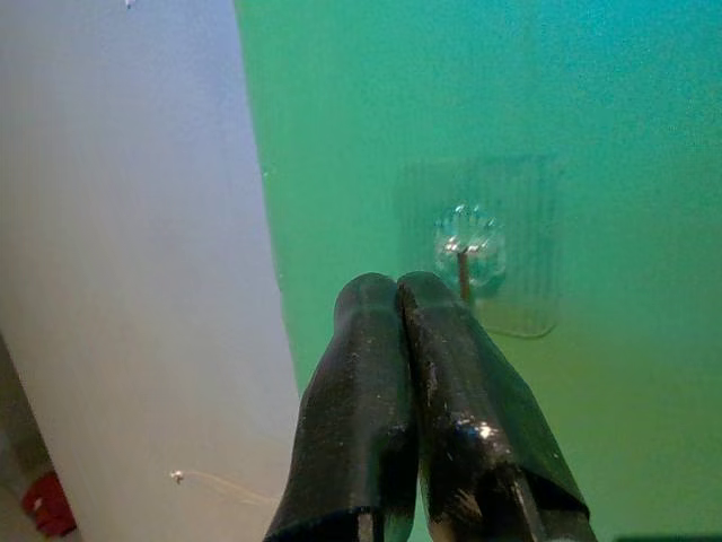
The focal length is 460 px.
Estimate how far from the lens the spot at pixel <581, 41> is. Measure in metres. Number only. 0.107
what is distance of the spot at pixel <690, 103> to the camera
Measure in metres. Number only. 0.099
How far is the spot at pixel <296, 342> from where the picture was taken? Measure in metres. Number only. 0.219
Taking depth into account, what's the distance between the spot at pixel <401, 375> and the spot at pixel <201, 317>? Measure in metres. Number only. 0.234
I want to know how far the spot at pixel <458, 378> is from the camera. Measure in metres. Number only. 0.063
